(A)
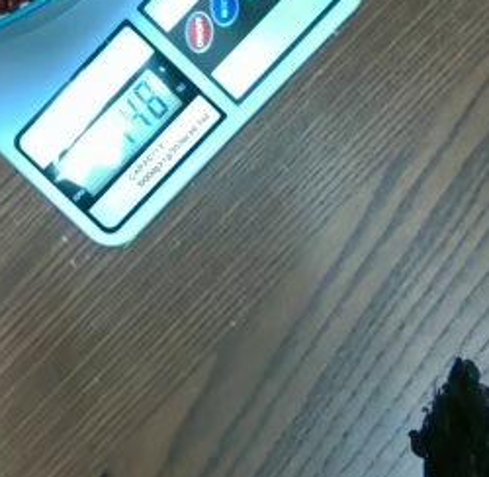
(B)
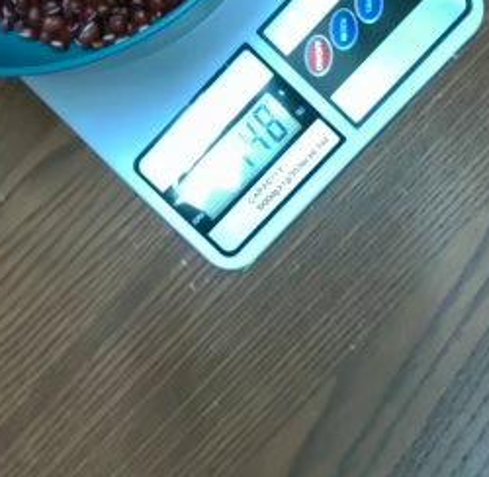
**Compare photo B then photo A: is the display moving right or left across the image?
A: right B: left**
B

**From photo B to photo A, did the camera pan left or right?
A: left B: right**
B

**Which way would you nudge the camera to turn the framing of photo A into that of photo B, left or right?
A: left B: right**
A

